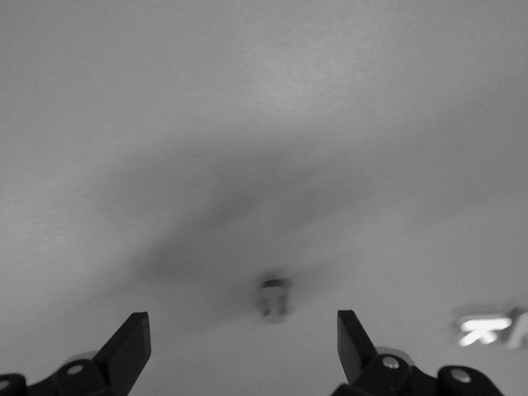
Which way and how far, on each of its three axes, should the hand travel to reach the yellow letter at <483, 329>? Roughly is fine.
Roughly 18 centimeters to the right, 5 centimeters down and 7 centimeters forward.
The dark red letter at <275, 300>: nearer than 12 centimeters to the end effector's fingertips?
yep
